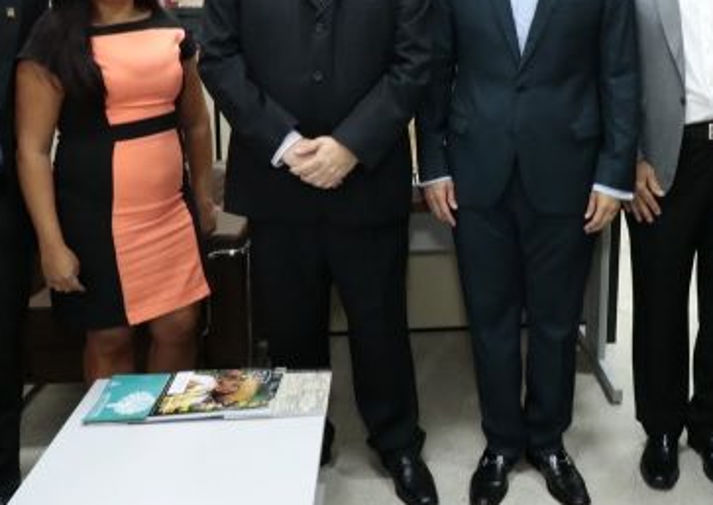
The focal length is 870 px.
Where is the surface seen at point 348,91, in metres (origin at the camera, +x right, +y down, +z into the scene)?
(-0.01, -0.39, 2.09)

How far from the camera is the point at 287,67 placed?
82.7 inches

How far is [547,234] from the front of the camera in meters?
2.17

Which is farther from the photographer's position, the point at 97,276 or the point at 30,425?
the point at 30,425

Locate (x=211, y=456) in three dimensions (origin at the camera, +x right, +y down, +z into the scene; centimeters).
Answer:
(-27, 39, 183)

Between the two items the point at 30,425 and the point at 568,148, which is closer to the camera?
the point at 568,148

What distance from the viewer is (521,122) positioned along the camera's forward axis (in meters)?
2.04

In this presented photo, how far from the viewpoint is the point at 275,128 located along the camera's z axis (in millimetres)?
2074

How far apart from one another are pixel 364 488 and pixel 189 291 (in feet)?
2.39

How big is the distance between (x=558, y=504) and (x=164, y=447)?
1.07m

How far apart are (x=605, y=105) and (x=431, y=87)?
44 centimetres

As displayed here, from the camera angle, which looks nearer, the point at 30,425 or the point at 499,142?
the point at 499,142

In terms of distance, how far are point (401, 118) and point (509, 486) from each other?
1075 mm

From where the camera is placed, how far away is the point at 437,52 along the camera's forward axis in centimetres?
211

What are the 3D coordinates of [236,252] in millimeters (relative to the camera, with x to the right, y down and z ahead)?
(-352, -7, 2802)

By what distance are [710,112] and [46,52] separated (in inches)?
60.0

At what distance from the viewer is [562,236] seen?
217 cm

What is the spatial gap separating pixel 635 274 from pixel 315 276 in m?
0.84

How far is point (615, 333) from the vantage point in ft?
10.8

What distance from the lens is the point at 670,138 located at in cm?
202

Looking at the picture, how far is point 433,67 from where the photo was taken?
2100 millimetres
